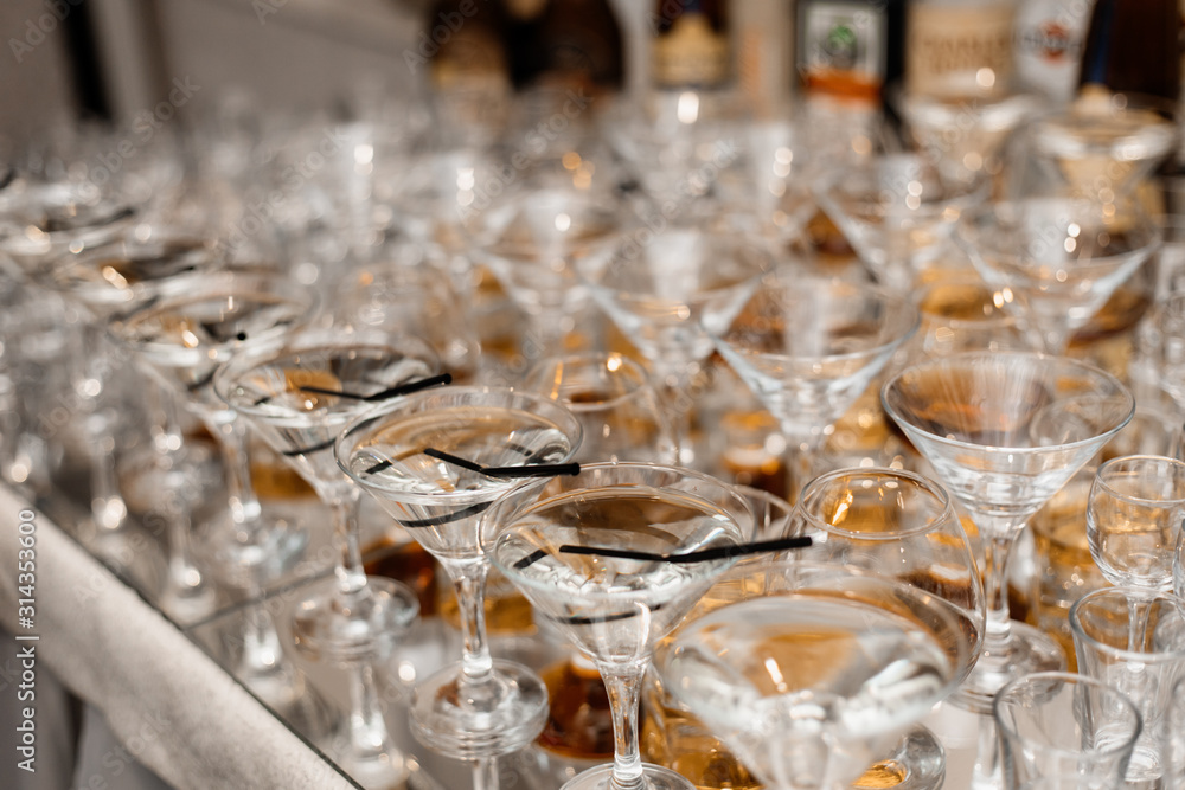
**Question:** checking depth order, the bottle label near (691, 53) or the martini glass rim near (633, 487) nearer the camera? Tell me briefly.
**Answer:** Looks like the martini glass rim.

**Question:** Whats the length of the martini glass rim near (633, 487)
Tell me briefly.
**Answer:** Around 110 mm, longest side.

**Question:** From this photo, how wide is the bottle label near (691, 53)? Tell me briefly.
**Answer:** Roughly 60 mm.

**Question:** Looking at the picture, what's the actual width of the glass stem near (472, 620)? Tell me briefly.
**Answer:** I'd put it at 11 mm.

